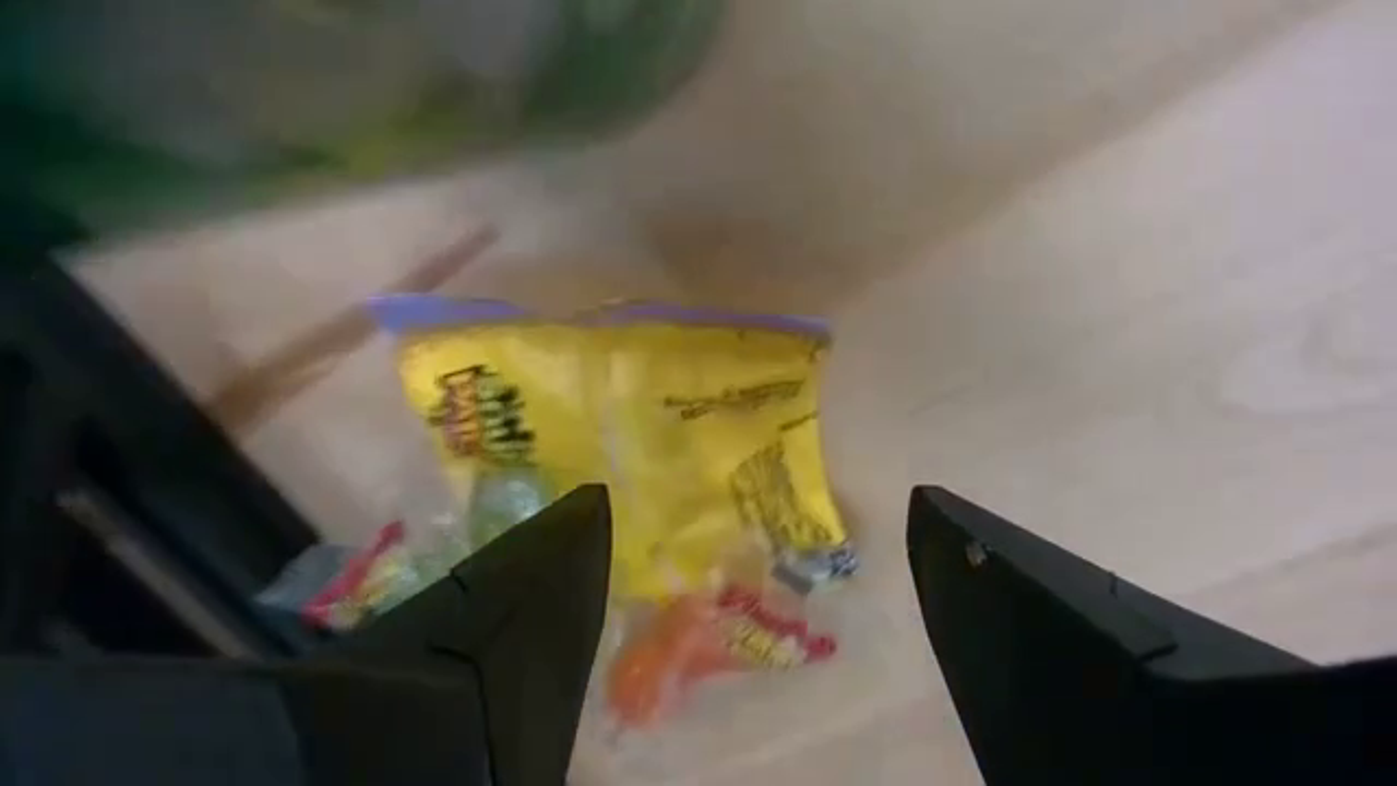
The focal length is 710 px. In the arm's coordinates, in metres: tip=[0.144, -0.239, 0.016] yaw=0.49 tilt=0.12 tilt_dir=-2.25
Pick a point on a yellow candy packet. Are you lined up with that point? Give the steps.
Yellow candy packet: pixel (623, 446)
Spot straight below the gripper: (772, 453)
Gap right in the picture ≈ -0.027 m
Gap up in the picture ≈ 0.003 m
Picture right, in the arm's axes = (cos(yaw), sin(yaw)) = (cos(0.49), sin(0.49)) = (0.882, 0.471)
Picture up, in the arm's axes = (-sin(yaw), cos(yaw)) = (-0.471, 0.882)
Move = gap right × picture right + gap up × picture up = -0.027 × (0.882, 0.471) + 0.003 × (-0.471, 0.882) = (-0.025, -0.010) m
Goal = tip + move = (0.144, -0.239) + (-0.025, -0.010) = (0.119, -0.249) m
Length of the move = √((-0.025)² + (-0.010)²) = 0.027 m
Lined up (within 0.02 m)? 0.027 ≥ 0.02, so no
